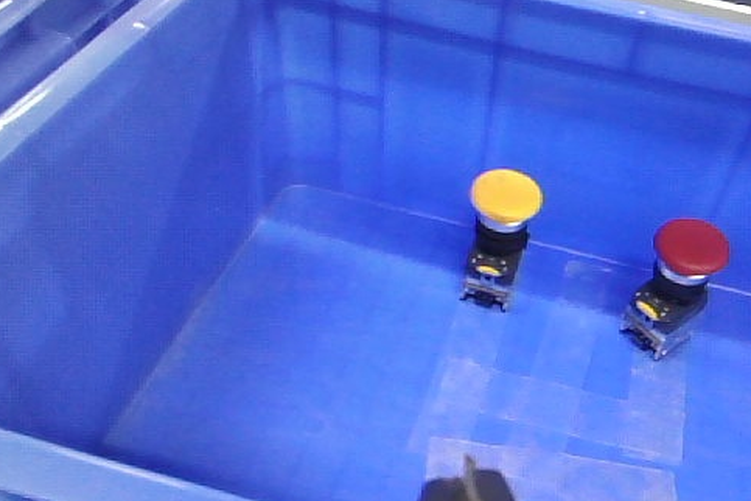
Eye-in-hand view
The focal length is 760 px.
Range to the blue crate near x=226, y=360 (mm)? 415 millimetres
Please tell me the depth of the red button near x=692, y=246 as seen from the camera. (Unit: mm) 394 millimetres
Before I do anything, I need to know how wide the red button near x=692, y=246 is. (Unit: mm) 37 millimetres
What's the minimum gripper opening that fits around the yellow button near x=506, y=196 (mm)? 38 millimetres
